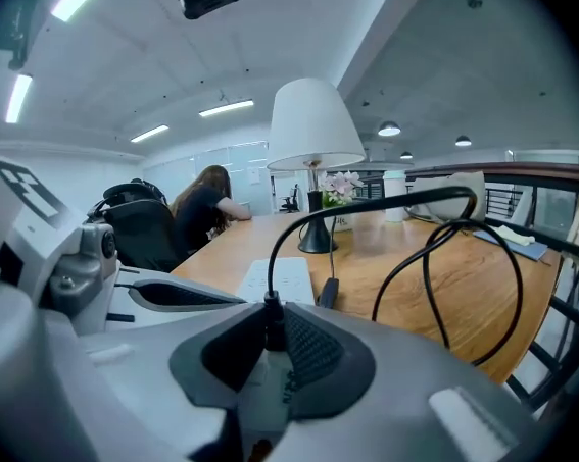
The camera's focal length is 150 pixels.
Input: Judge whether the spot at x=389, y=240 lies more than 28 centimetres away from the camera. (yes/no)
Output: yes
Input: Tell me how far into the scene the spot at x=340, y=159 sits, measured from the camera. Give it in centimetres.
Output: 31.8 centimetres
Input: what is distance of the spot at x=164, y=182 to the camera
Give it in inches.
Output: 146.9 inches
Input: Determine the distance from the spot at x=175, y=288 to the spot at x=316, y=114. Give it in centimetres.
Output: 30.4 centimetres
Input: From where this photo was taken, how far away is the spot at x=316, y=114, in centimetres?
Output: 22.5 centimetres
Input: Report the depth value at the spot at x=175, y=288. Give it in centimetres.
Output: 9.1 centimetres
